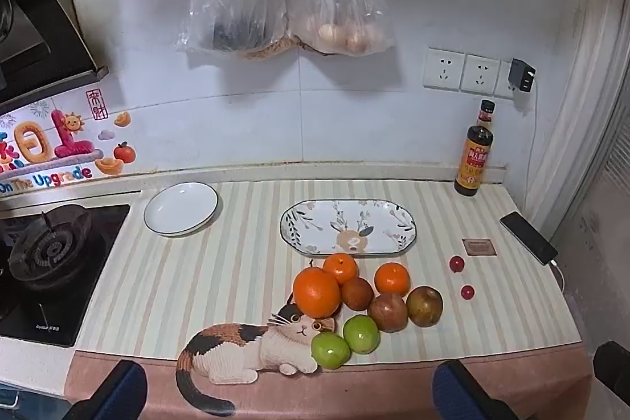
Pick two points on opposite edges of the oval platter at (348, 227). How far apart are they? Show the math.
Actual size ~ 28.2 cm
Edges: (279, 228), (416, 228)
Apparent size = 416 - 279 = 137 px
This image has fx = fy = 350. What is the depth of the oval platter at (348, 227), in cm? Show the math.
Distance from the camera = focal length * actual size / apparent size = 350 * 28.2 / 137 = 72.0 cm
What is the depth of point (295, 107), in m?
0.706
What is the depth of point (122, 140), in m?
0.759
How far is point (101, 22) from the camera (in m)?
0.520
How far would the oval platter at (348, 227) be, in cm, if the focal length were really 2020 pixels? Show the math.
Distance from the camera = focal length * actual size / apparent size = 2020 * 28.2 / 137 = 415.8 cm
